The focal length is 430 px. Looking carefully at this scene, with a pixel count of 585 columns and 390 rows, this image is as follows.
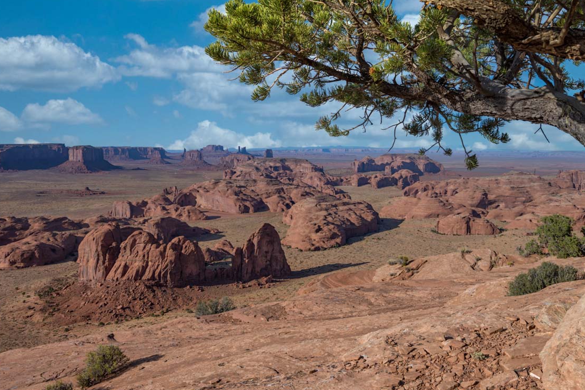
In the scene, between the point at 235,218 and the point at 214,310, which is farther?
the point at 235,218

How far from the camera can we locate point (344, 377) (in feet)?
24.4

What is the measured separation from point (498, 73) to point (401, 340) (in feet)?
17.5

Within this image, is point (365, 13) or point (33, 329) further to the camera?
point (33, 329)

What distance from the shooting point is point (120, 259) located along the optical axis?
91.7 feet

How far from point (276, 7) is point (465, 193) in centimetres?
6409

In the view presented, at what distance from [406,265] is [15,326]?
21.1 m

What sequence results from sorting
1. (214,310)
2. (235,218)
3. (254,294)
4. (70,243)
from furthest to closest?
(235,218) > (70,243) > (254,294) > (214,310)

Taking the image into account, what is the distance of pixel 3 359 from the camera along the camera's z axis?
1632cm

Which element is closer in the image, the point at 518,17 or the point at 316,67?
the point at 518,17

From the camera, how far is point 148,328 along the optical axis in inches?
731

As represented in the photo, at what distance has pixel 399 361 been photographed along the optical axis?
24.6 feet

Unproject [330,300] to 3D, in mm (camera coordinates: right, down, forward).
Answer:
(1683, 4387, 18099)

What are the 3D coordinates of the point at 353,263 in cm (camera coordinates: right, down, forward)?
(514, 557, 3483)

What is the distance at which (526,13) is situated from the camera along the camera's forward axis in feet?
19.5

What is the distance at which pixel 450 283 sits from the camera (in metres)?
19.5

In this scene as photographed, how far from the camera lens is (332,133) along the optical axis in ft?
28.6

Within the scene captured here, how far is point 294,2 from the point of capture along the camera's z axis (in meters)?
5.71

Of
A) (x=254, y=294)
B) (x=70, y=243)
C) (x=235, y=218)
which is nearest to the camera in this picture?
(x=254, y=294)

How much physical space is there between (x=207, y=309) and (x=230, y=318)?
564 centimetres

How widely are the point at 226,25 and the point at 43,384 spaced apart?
11759 mm

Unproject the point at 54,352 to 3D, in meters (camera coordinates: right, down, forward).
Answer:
(-8.21, 5.48, 16.11)

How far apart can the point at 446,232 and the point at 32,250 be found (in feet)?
130
